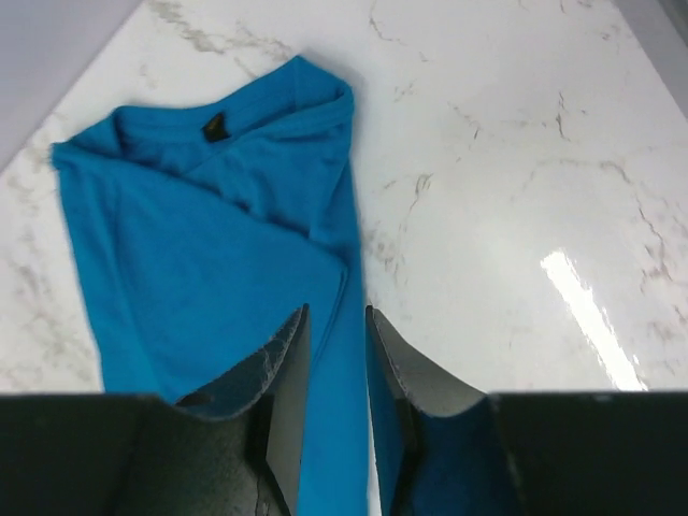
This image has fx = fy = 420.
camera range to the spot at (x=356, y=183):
24.3 centimeters
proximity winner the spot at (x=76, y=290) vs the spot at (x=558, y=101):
the spot at (x=558, y=101)
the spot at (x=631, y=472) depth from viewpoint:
3.0 centimeters
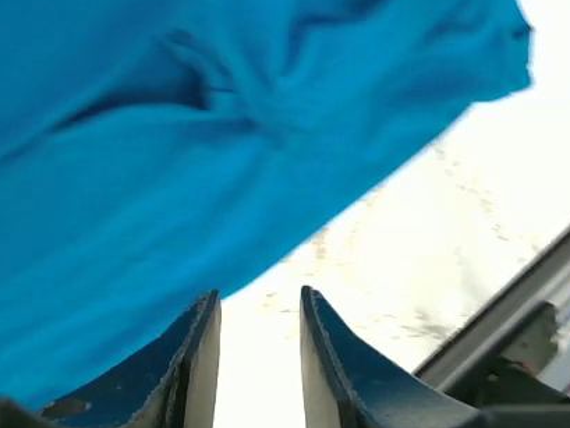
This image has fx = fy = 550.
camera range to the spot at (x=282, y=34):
26.4 centimeters
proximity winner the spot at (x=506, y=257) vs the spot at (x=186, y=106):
the spot at (x=186, y=106)
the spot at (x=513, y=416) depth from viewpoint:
3.4 centimeters
